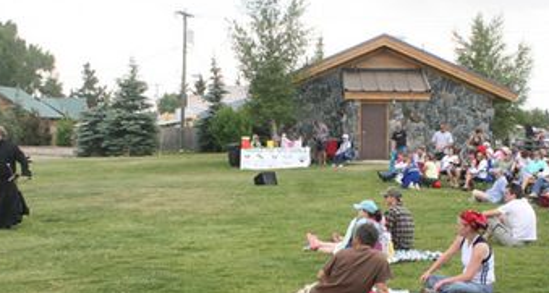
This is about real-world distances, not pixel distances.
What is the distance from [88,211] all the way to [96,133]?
30.3 meters

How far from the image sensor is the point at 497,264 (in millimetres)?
10518

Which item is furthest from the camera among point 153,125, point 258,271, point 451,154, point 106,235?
point 153,125

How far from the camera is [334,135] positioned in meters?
31.8

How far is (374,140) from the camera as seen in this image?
103ft

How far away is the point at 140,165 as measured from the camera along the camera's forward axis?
34.2 meters

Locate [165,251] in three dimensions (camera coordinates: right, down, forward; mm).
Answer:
(-1536, 1496, 12161)

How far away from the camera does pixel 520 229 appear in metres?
12.0

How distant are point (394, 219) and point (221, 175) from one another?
16127 millimetres

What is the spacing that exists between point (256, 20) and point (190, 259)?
2140 centimetres

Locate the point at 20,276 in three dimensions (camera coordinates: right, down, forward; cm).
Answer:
(-308, 158, 1049)

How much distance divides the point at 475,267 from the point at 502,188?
929 centimetres

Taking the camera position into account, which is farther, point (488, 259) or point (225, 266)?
point (225, 266)

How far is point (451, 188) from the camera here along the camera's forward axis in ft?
70.1

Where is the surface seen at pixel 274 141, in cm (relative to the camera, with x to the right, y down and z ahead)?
(1, -17, 3029)

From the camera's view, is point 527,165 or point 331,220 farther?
point 527,165

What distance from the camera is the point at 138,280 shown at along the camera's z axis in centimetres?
988

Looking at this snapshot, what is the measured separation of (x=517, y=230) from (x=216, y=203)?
8.42 meters

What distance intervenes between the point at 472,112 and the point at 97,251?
2230cm

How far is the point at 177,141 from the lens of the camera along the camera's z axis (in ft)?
164

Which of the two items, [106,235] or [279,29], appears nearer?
[106,235]

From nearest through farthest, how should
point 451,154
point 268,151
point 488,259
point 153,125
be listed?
1. point 488,259
2. point 451,154
3. point 268,151
4. point 153,125

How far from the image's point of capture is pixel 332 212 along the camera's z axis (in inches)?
650
